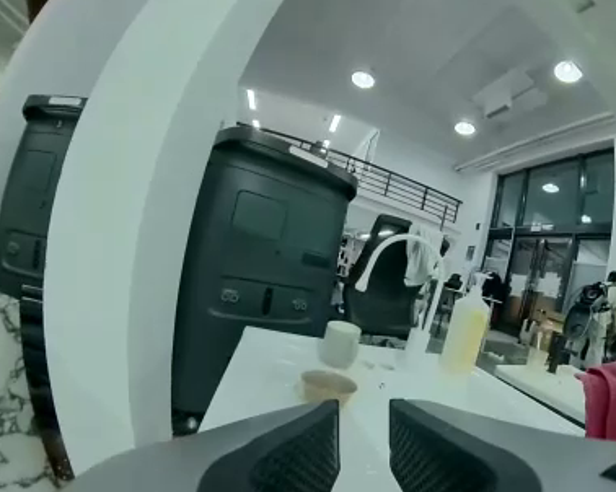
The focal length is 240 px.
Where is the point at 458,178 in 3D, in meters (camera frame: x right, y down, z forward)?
(4.613, -2.293, 6.828)

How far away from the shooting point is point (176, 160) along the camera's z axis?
51.1cm

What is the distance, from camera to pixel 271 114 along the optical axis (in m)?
5.871

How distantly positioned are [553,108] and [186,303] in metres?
7.186

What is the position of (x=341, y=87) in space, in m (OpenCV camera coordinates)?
(0.657, -3.857, 5.562)

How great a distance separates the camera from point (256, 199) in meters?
0.770

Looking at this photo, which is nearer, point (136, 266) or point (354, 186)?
point (136, 266)

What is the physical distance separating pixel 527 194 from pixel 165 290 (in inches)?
312.93

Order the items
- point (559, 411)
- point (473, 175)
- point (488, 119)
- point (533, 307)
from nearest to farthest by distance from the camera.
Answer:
point (559, 411)
point (533, 307)
point (488, 119)
point (473, 175)

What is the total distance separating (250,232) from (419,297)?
3.564 ft

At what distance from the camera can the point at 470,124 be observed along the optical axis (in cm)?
541.0

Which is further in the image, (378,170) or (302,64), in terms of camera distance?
(378,170)

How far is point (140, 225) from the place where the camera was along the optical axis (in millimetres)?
431

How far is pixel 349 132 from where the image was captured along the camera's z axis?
635.8 centimetres

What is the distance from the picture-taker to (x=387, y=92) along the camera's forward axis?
5.533 meters

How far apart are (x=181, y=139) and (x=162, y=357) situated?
0.529 m

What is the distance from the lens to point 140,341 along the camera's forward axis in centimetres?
47.5

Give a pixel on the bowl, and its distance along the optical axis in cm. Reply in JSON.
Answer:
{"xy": [326, 386], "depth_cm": 43.7}
